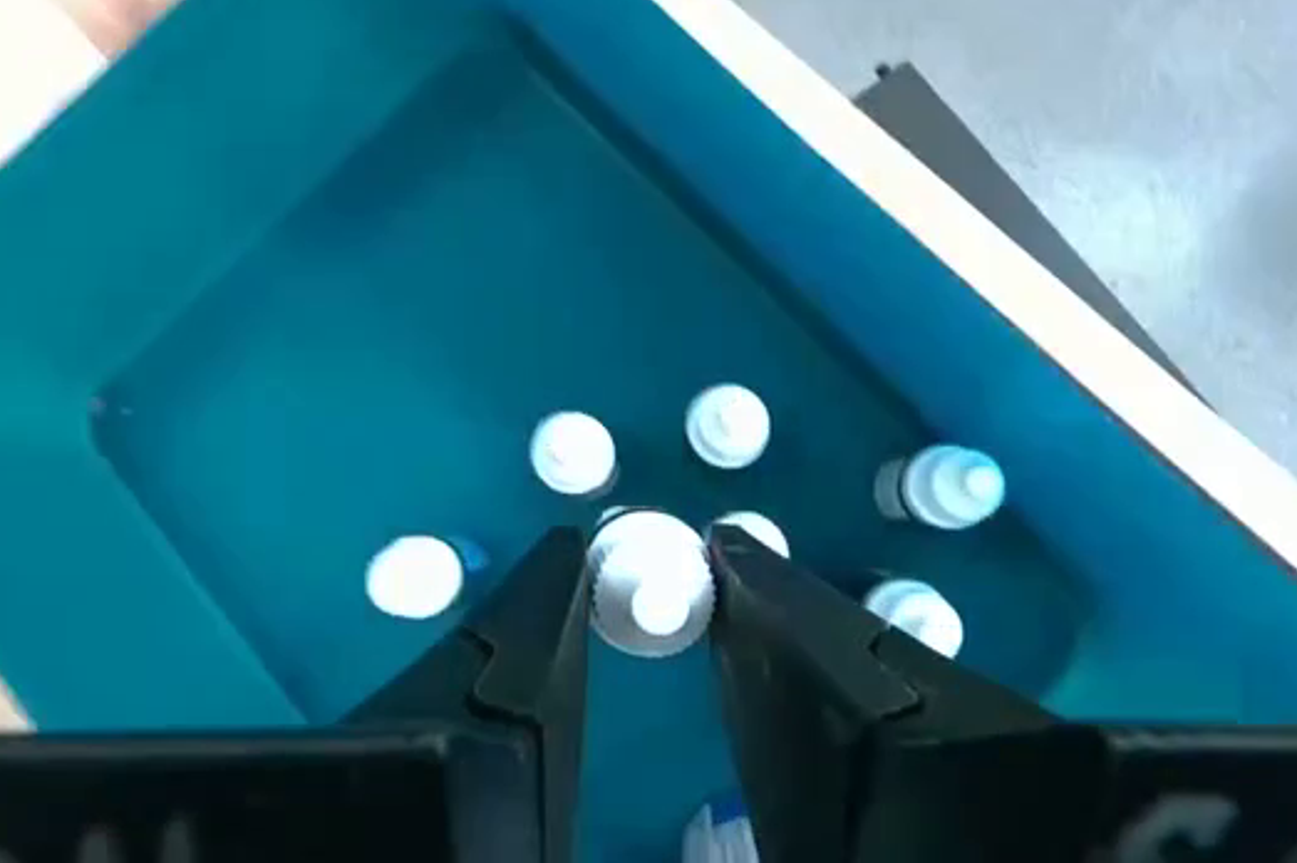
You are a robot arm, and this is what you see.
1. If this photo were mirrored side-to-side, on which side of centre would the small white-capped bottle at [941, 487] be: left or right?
Left.
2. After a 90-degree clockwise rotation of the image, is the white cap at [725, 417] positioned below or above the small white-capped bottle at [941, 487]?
Above.
